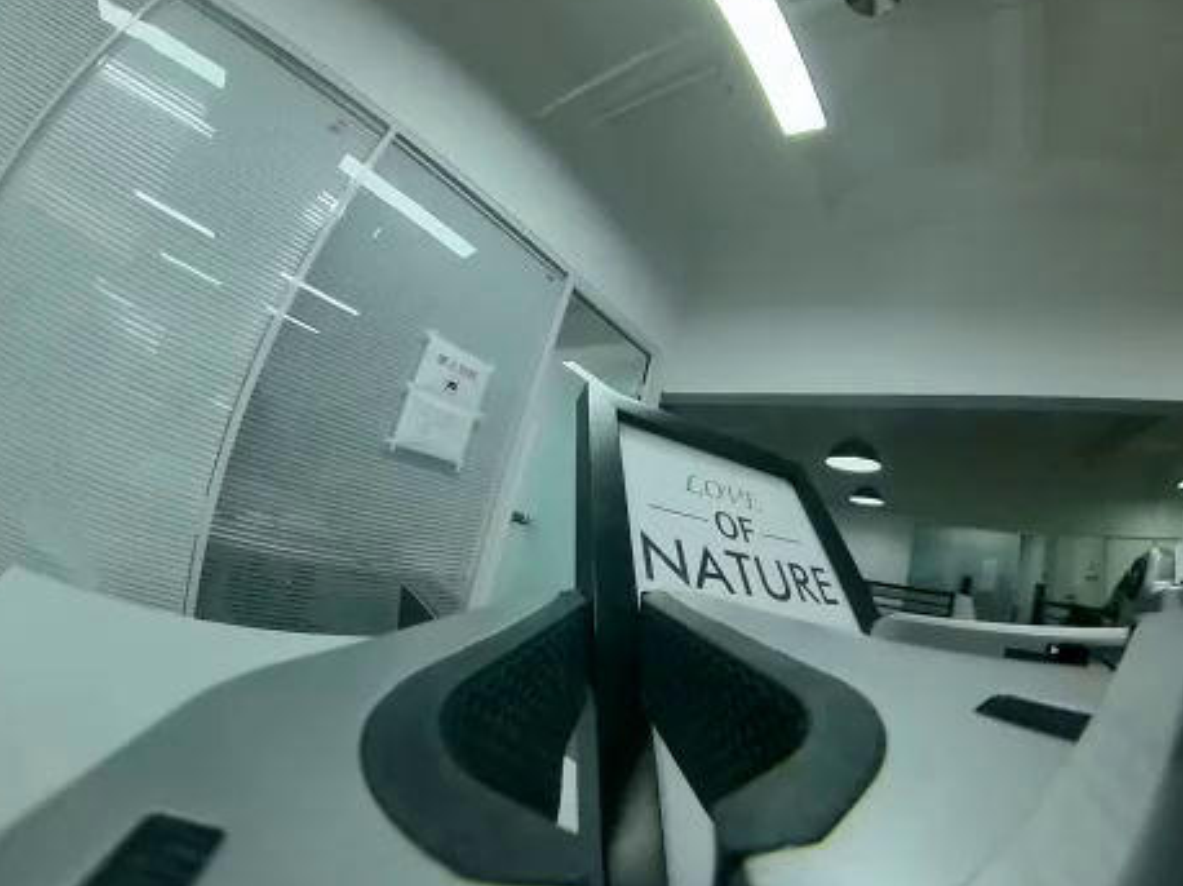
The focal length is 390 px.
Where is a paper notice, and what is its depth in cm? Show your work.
Pixel: (437, 399)
Opposite edges: (427, 456), (461, 350)
Size in pixels = √((461 - 427)² + (456 - 350)²) = 111 px
True size ≈ 43.0 cm
Depth = focal length × true size / size in pixels = 390 × 43.0 / 111 = 151.1 cm
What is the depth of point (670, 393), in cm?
260.4
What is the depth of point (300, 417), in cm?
104.6
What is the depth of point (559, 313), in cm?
185.9
